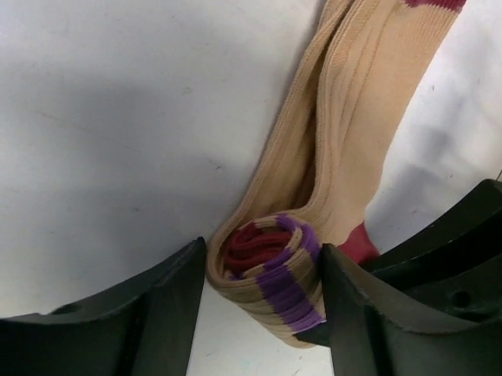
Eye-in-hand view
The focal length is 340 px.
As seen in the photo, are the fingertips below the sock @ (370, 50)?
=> yes
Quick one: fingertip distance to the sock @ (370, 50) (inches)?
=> 4 in
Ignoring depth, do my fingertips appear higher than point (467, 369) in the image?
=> yes
